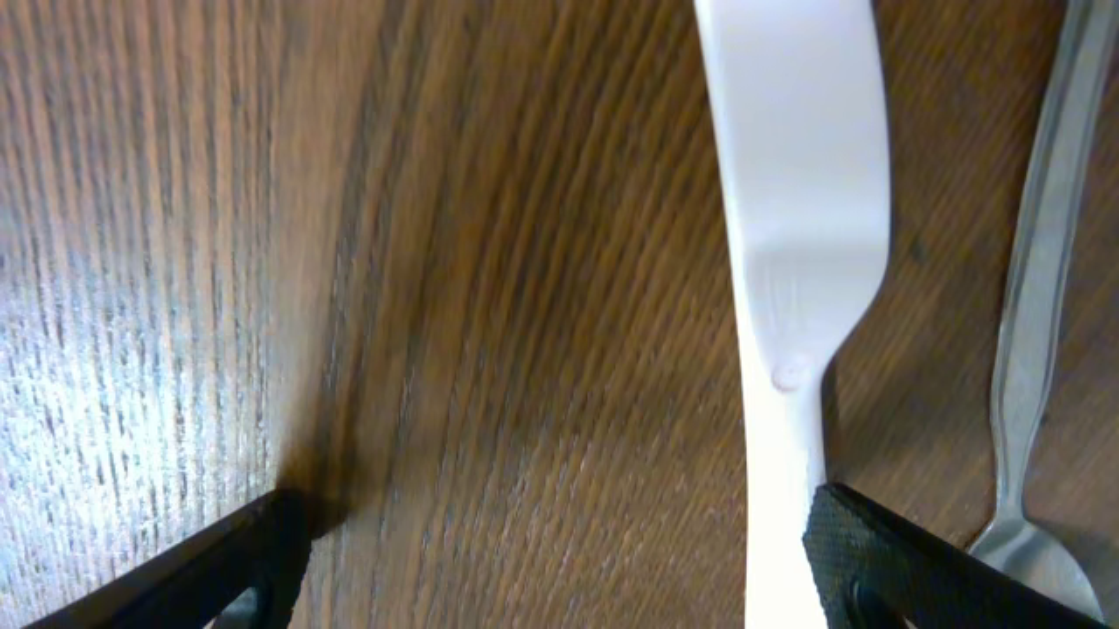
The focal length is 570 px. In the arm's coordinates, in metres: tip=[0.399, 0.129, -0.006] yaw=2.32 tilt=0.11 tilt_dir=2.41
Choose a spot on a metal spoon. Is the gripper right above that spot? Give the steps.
Metal spoon: at (1016, 547)
Spot straight below the gripper: (552, 493)
Error right in the picture ~ 0.096 m
Error up in the picture ~ -0.019 m
Picture right, in the arm's axes = (cos(yaw), sin(yaw)) = (cos(2.32), sin(2.32)) = (-0.681, 0.732)
Picture up, in the arm's axes = (-sin(yaw), cos(yaw)) = (-0.732, -0.681)
Move = error right * picture right + error up * picture up = 0.096 * (-0.681, 0.732) + (-0.019) * (-0.732, -0.681) = (-0.051, 0.083) m
Goal = tip + move = (0.399, 0.129) + (-0.051, 0.083) = (0.348, 0.212) m
Distance to move = sqrt((-0.051)**2 + 0.083**2) = 0.097 m
Lined up (within 0.02 m)? 0.097 >= 0.02, so no
